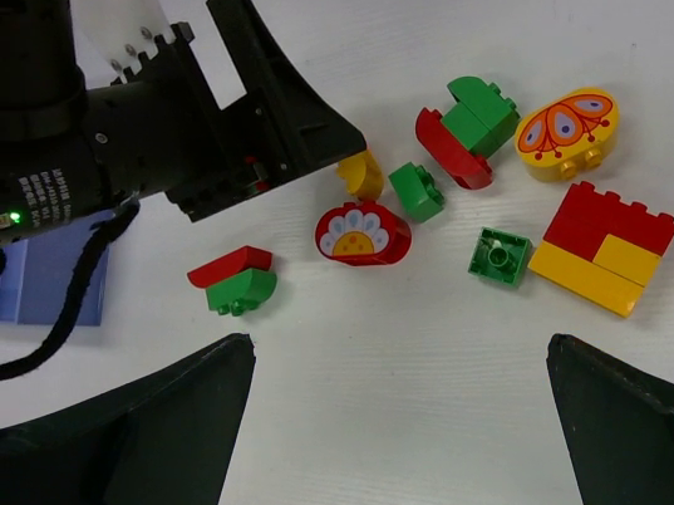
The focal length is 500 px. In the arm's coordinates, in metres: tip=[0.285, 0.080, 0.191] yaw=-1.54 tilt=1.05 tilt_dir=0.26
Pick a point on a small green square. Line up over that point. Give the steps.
Small green square: pixel (500, 253)
Spot straight below the gripper: (511, 347)
Gap right in the picture ~ -0.002 m
Gap up in the picture ~ 0.061 m
Picture right, in the arm's axes = (cos(yaw), sin(yaw)) = (cos(-1.54), sin(-1.54)) = (0.031, -1.000)
Picture up, in the arm's axes = (-sin(yaw), cos(yaw)) = (1.000, 0.031)
Move = gap right * picture right + gap up * picture up = -0.002 * (0.031, -1.000) + 0.061 * (1.000, 0.031) = (0.061, 0.004) m
New position = tip + move = (0.285, 0.080) + (0.061, 0.004) = (0.346, 0.084) m
Distance to move = sqrt(0.061**2 + 0.004**2) = 0.061 m
Lined up before the move (within 0.02 m)? 0.061 >= 0.02, so no
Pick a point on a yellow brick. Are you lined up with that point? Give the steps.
Yellow brick: pixel (615, 293)
Spot straight below the gripper: (511, 347)
Gap right in the picture ~ 0.065 m
Gap up in the picture ~ 0.029 m
Picture right, in the arm's axes = (cos(yaw), sin(yaw)) = (cos(-1.54), sin(-1.54)) = (0.031, -1.000)
Picture up, in the arm's axes = (-sin(yaw), cos(yaw)) = (1.000, 0.031)
Move = gap right * picture right + gap up * picture up = 0.065 * (0.031, -1.000) + 0.029 * (1.000, 0.031) = (0.031, -0.064) m
New position = tip + move = (0.285, 0.080) + (0.031, -0.064) = (0.316, 0.016) m
Distance to move = sqrt(0.031**2 + (-0.064)**2) = 0.071 m
Lined up (within 0.02 m)? 0.071 >= 0.02, so no
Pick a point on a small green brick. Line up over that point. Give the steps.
Small green brick: pixel (422, 201)
Spot straight below the gripper: (511, 347)
Gap right in the picture ~ -0.049 m
Gap up in the picture ~ 0.097 m
Picture right, in the arm's axes = (cos(yaw), sin(yaw)) = (cos(-1.54), sin(-1.54)) = (0.031, -1.000)
Picture up, in the arm's axes = (-sin(yaw), cos(yaw)) = (1.000, 0.031)
Move = gap right * picture right + gap up * picture up = -0.049 * (0.031, -1.000) + 0.097 * (1.000, 0.031) = (0.095, 0.052) m
New position = tip + move = (0.285, 0.080) + (0.095, 0.052) = (0.380, 0.132) m
Distance to move = sqrt(0.095**2 + 0.052**2) = 0.108 m
Lined up before the move (within 0.02 m)? 0.108 >= 0.02, so no
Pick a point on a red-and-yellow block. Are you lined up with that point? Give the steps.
Red-and-yellow block: pixel (586, 253)
Spot straight below the gripper: (511, 347)
Gap right in the picture ~ 0.051 m
Gap up in the picture ~ 0.053 m
Picture right, in the arm's axes = (cos(yaw), sin(yaw)) = (cos(-1.54), sin(-1.54)) = (0.031, -1.000)
Picture up, in the arm's axes = (-sin(yaw), cos(yaw)) = (1.000, 0.031)
Move = gap right * picture right + gap up * picture up = 0.051 * (0.031, -1.000) + 0.053 * (1.000, 0.031) = (0.055, -0.049) m
New position = tip + move = (0.285, 0.080) + (0.055, -0.049) = (0.340, 0.031) m
Distance to move = sqrt(0.055**2 + (-0.049)**2) = 0.074 m
Lined up (within 0.02 m)? 0.074 >= 0.02, so no
